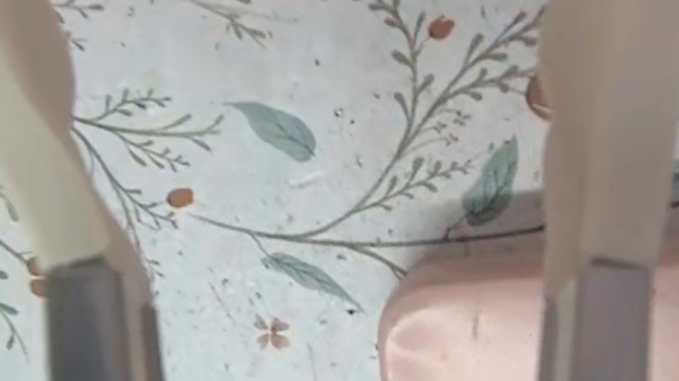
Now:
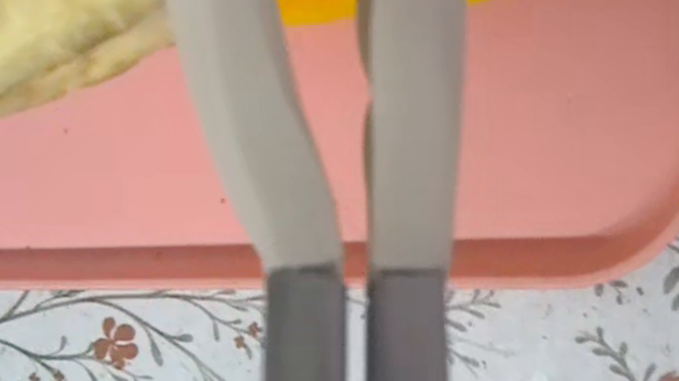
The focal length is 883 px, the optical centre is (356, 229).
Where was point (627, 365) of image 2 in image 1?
[400, 17]
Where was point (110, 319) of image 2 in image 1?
out of view
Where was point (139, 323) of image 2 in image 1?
out of view
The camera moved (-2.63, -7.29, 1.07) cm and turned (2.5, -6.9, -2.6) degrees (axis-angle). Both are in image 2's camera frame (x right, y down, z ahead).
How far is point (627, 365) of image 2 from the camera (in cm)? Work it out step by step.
In image 1: (400, 17)
Lens distortion: small, but non-square pixels can throw off triangulation
Estimated depth: about 22.0 cm
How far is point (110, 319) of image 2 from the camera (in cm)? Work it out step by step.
In image 1: out of view, so can't triangulate
Estimated depth: about 26.9 cm
